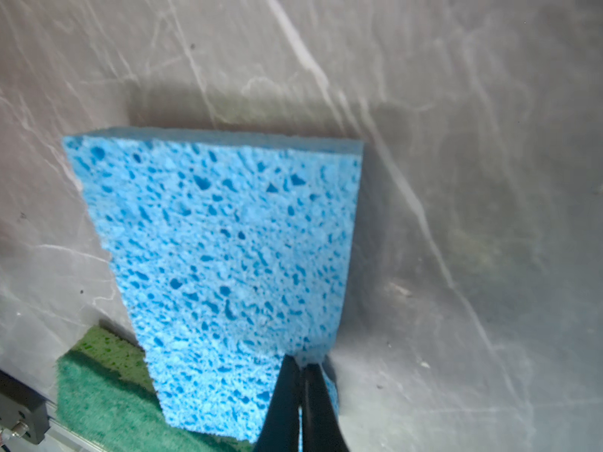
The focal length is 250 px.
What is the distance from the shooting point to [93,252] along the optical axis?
0.115 m

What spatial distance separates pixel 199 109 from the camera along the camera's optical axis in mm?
75

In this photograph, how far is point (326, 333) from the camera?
0.266ft

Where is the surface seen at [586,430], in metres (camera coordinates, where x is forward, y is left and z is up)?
(0.088, -0.096, -0.064)

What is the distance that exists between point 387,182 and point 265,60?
4.5 cm

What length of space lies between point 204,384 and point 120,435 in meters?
0.085

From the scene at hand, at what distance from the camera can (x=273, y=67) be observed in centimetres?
6.6

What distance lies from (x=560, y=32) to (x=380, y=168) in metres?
0.042

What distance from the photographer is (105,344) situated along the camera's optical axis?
13.2 cm

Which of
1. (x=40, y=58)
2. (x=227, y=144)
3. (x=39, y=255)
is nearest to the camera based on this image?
(x=227, y=144)

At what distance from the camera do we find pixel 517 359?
0.083 m

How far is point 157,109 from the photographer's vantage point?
0.258 feet

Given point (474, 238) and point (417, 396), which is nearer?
point (474, 238)

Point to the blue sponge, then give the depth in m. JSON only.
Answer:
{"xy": [229, 254], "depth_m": 0.073}

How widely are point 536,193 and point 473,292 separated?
0.101 ft

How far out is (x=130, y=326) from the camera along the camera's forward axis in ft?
0.434

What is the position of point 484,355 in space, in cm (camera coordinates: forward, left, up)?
(8.6, -6.1, -4.0)

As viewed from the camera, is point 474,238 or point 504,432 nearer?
point 474,238
